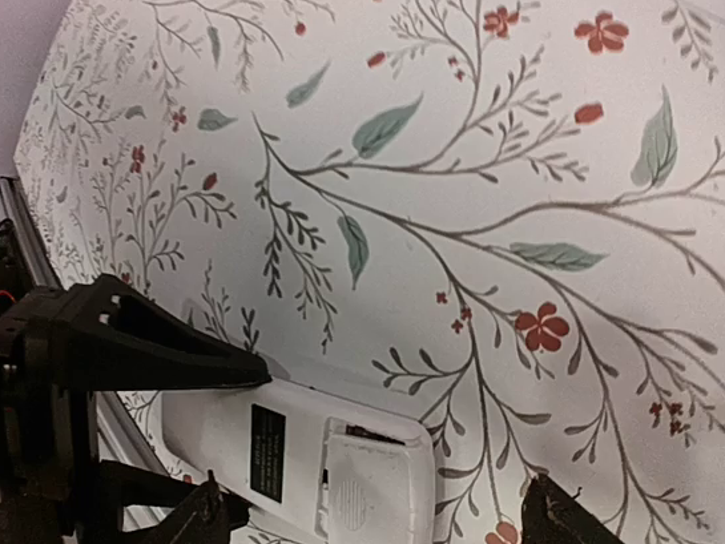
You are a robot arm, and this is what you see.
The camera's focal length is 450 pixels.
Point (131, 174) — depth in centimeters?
about 25.6 cm

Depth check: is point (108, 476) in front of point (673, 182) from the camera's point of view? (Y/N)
N

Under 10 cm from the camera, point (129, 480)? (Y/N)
N

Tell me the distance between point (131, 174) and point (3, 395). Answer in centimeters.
about 17.8 cm

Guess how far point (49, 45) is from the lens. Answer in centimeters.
about 43.1 cm

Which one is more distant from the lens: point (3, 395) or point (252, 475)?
point (252, 475)

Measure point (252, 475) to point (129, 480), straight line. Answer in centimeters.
about 7.1 cm

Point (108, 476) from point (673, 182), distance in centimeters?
about 24.9 cm

